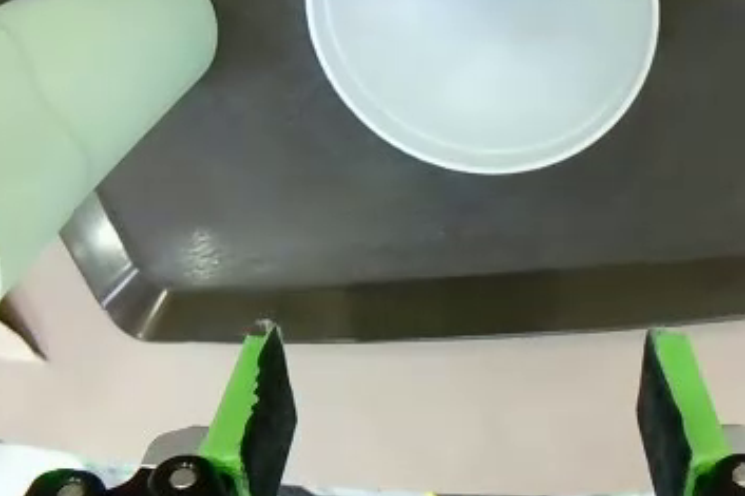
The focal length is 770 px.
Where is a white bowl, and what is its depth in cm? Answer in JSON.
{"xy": [484, 13], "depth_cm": 28.5}
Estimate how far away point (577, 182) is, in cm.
32.2
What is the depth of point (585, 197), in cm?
32.5
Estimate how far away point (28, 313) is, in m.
0.470
